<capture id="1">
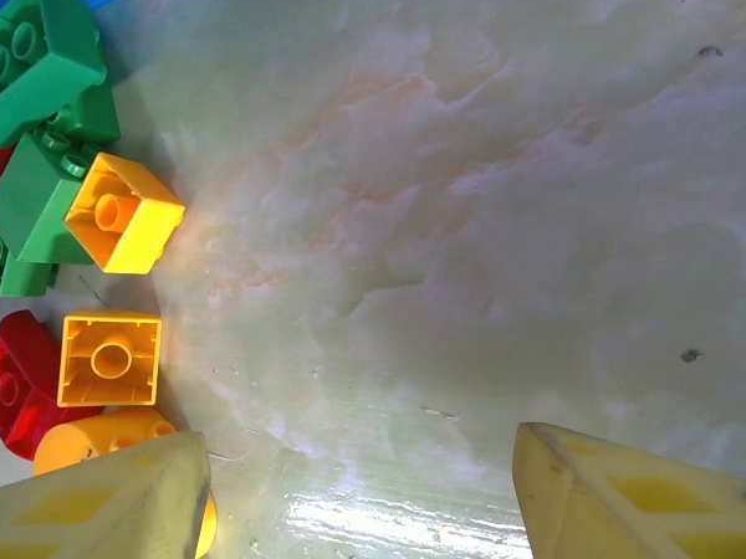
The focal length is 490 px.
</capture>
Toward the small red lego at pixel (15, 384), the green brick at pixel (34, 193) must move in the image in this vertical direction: down.
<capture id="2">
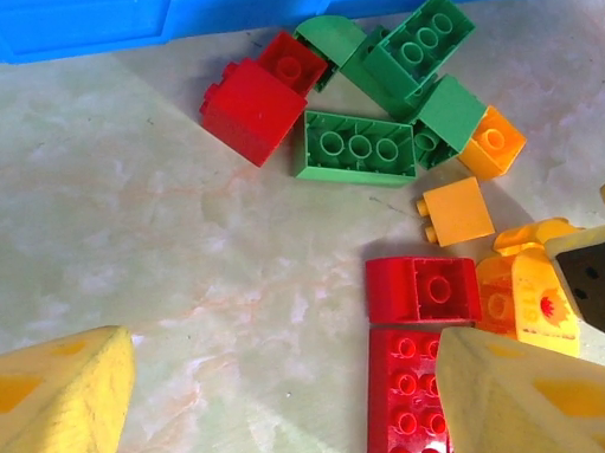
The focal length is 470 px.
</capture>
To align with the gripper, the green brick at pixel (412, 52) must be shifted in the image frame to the left.
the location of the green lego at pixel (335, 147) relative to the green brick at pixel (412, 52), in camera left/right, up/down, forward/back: 1.7 inches left, 2.1 inches down and 0.3 inches back
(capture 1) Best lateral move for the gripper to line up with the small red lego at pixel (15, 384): left.
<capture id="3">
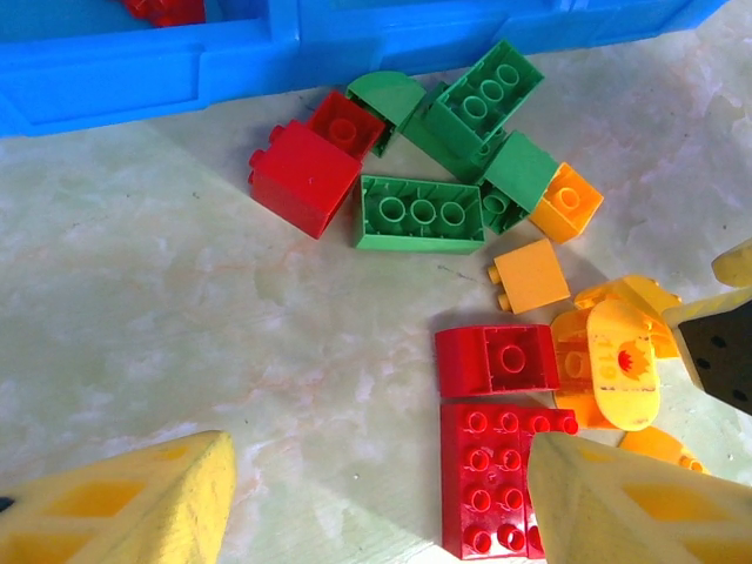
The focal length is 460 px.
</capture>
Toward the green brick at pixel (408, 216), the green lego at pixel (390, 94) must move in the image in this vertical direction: down.
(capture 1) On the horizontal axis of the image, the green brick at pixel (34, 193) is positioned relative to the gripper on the left.
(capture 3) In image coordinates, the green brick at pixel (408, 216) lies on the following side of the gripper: right.
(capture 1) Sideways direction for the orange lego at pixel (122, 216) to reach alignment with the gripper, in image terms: right.
